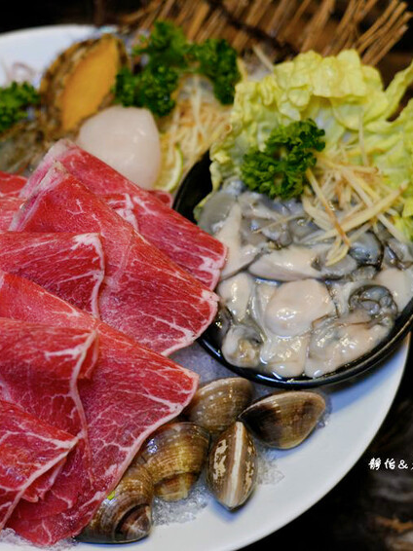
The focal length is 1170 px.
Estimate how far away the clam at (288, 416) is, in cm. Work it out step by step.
Edges: (238, 417), (323, 417)
True size ≈ 4.1 cm
Size in pixels = 323 - 238 = 85 px
Distance from the camera = focal length × true size / size in pixels = 1170 × 4.1 / 85 = 56.4 cm
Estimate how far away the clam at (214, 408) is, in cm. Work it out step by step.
Edges: (241, 377), (207, 432)
True size ≈ 3.1 cm
Size in pixels = √((241 - 207)² + (432 - 377)²) = 65 px
Distance from the camera = focal length × true size / size in pixels = 1170 × 3.1 / 65 = 55.8 cm
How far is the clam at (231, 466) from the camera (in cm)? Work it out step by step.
Edges: (236, 421), (236, 510)
True size ≈ 4.2 cm
Size in pixels = 510 - 421 = 89 px
Distance from the camera = focal length × true size / size in pixels = 1170 × 4.2 / 89 = 55.2 cm
